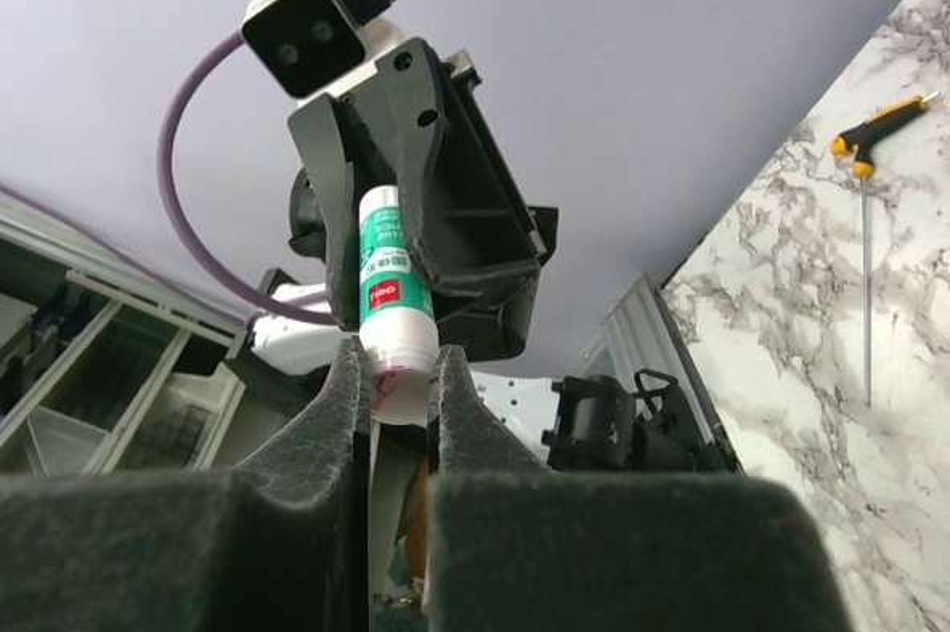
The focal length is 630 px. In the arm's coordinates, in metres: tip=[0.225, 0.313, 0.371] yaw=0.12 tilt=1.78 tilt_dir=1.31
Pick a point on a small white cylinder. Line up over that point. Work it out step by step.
Small white cylinder: pixel (398, 328)
Spot straight below the gripper: right of the image
Error right in the image ≈ 0.005 m (as if seen from straight overhead; perspective puts the point's pixel left of the landing spot)
Error up in the image ≈ 0.000 m
Image right, in the arm's axes = (cos(yaw), sin(yaw)) = (cos(0.12), sin(0.12)) = (0.993, 0.120)
Image up, in the arm's axes = (-sin(yaw), cos(yaw)) = (-0.120, 0.993)
Move = error right * image right + error up * image up = 0.005 * (0.993, 0.120) + 0.000 * (-0.120, 0.993) = (0.005, 0.001) m
New position = tip + move = (0.225, 0.313) + (0.005, 0.001) = (0.230, 0.314) m
Distance to move = sqrt(0.005^2 + 0.001^2) = 0.005 m
Lined up before moving (within 0.02 m)? 0.005 < 0.02, so yes
